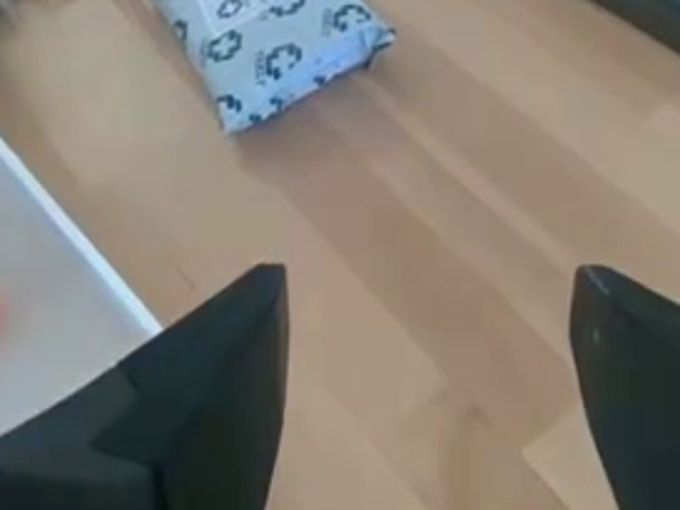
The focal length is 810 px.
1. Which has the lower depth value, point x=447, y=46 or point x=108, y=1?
Point x=447, y=46.
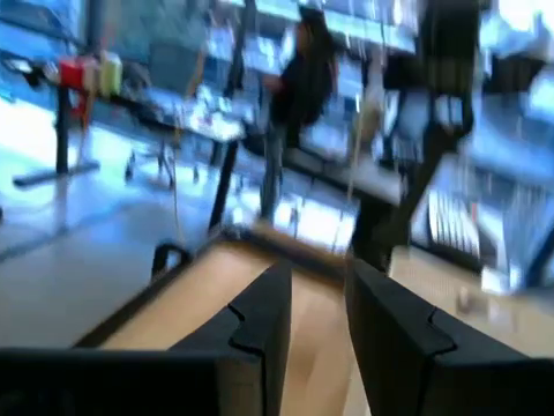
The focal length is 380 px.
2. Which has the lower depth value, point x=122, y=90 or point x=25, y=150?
Point x=122, y=90.
